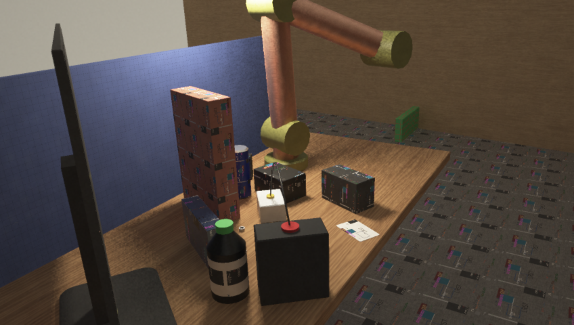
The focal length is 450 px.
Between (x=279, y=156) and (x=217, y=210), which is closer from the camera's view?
(x=217, y=210)

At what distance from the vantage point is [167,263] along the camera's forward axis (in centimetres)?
89.3

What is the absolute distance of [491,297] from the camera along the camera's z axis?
6.177ft

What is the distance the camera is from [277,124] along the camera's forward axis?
129.3 centimetres

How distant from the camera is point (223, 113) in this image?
964 mm

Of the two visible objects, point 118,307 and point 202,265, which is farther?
point 202,265

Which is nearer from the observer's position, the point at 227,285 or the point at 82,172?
the point at 82,172

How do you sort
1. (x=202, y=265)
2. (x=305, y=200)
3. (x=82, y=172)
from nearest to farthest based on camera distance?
(x=82, y=172), (x=202, y=265), (x=305, y=200)

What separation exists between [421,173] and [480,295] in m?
0.92

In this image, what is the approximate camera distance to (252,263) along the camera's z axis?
0.88m

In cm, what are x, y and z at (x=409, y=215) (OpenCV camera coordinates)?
(71.3, 30.8, 259.8)

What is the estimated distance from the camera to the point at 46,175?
1003 millimetres

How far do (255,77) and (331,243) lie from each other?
0.86 m

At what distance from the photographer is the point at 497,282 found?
6.499ft

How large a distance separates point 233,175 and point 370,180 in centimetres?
32.2

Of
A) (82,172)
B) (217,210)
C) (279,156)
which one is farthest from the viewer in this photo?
(279,156)

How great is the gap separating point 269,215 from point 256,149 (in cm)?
69.1

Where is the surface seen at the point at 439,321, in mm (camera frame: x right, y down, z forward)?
(600, 624, 1759)

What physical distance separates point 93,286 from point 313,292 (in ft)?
1.16

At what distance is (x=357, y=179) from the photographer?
41.88 inches

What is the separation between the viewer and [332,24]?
1203 mm

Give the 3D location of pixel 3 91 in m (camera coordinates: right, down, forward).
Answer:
(-0.570, -0.142, 0.899)

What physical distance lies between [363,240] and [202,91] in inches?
19.56
